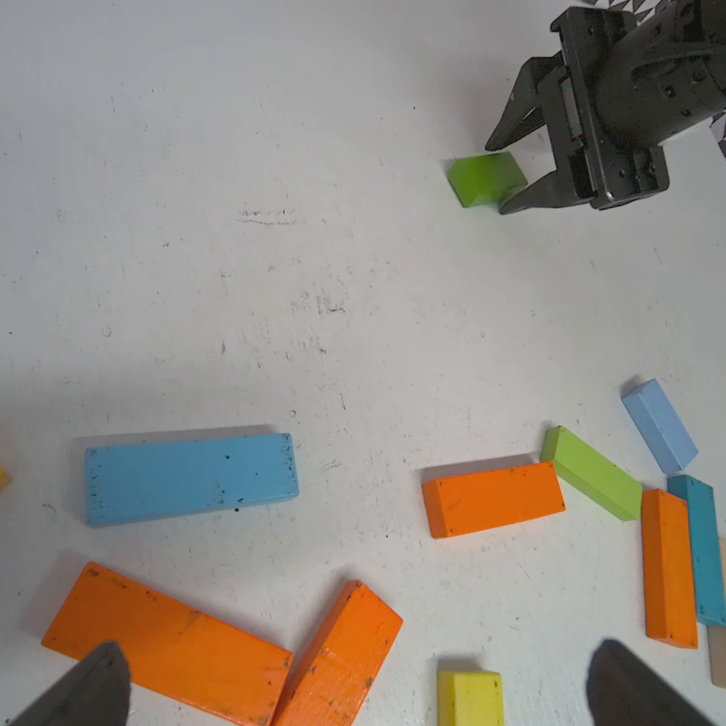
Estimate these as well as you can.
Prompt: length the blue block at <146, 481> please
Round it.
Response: Probably 9 centimetres.

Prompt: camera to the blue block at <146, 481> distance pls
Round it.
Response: Maybe 20 centimetres.

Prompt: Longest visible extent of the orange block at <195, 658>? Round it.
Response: Approximately 9 centimetres.

